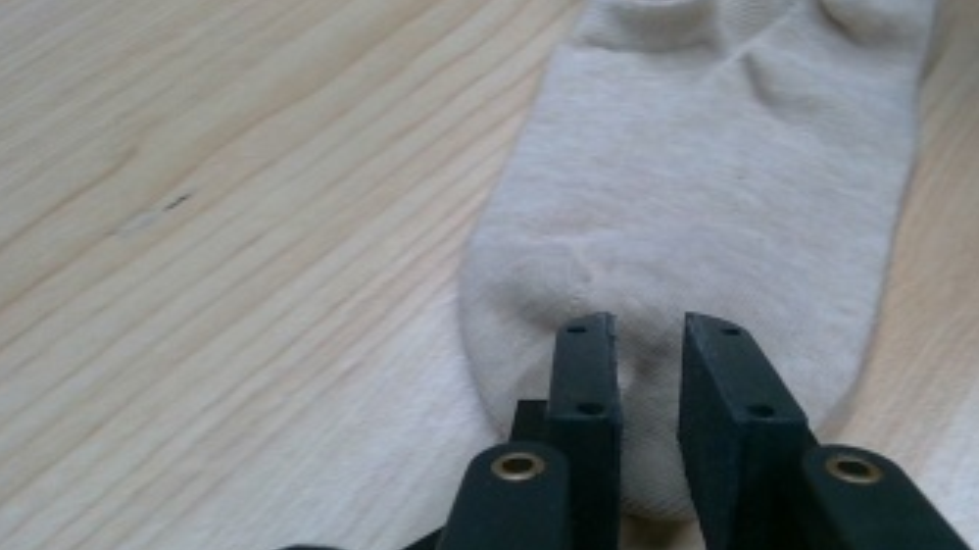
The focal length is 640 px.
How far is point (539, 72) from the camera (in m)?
0.159
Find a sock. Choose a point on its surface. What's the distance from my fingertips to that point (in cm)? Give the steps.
Where the fingertips would meet: pixel (639, 375), depth ≈ 11.4 cm
Sock: pixel (701, 192), depth ≈ 12.4 cm
Ahead = object depth − fingertip depth = 12.4 − 11.4 = 1.0 cm
Right of the fingertips ≈ 1.3 cm
Down from the fingertips ≈ -3.5 cm
Total distance = √(ahead² + right² + down²) = √(1.0² + 1.3² + (-3.5)²) = 3.9 cm
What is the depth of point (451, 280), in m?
0.129
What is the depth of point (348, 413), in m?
0.118
